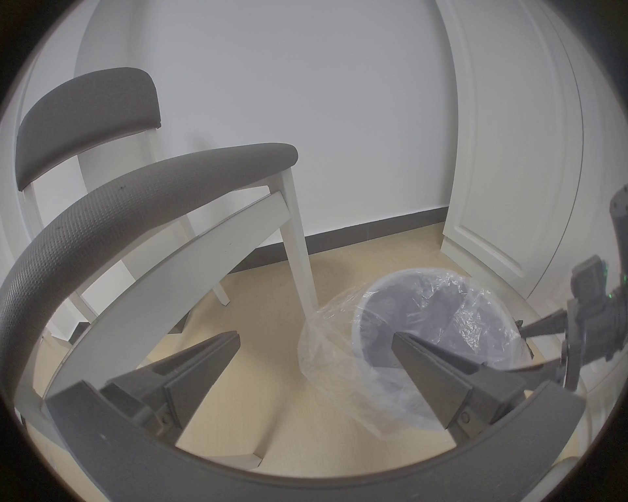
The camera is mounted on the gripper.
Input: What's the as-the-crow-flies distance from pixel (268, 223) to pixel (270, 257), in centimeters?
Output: roughly 54.8 centimeters
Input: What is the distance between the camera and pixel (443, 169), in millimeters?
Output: Its depth is about 651 millimeters.
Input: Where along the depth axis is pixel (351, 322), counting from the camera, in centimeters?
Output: 20.9 centimeters from the camera.
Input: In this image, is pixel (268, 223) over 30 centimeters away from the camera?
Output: No.
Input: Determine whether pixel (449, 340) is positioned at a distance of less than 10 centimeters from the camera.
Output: No.
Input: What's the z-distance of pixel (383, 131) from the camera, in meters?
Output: Approximately 0.528 meters.
